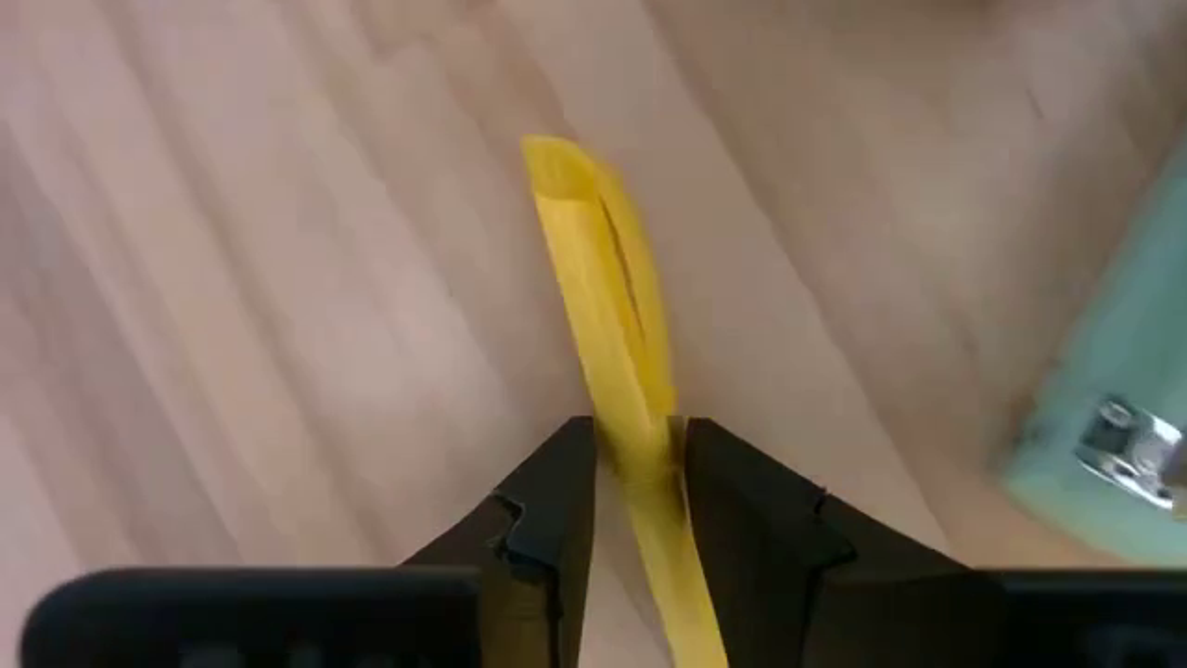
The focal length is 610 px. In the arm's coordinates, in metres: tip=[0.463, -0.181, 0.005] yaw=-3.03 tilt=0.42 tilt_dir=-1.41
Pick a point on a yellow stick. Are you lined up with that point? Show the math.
Yellow stick: pixel (607, 279)
Where the gripper would land: (649, 441)
Error right in the picture ≈ -0.008 m
Error up in the picture ≈ 0.027 m
Picture right, in the arm's axes = (cos(yaw), sin(yaw)) = (cos(-3.03), sin(-3.03)) = (-0.994, -0.111)
Picture up, in the arm's axes = (-sin(yaw), cos(yaw)) = (0.111, -0.994)
Move = error right × picture right + error up × picture up = -0.008 × (-0.994, -0.111) + 0.027 × (0.111, -0.994) = (0.011, -0.026) m
Target = tip + move = (0.463, -0.181) + (0.011, -0.026) = (0.474, -0.207) m
Length of the move = √(0.011² + (-0.026)²) = 0.028 m
Lined up (within 0.02 m)? 0.028 ≥ 0.02, so no
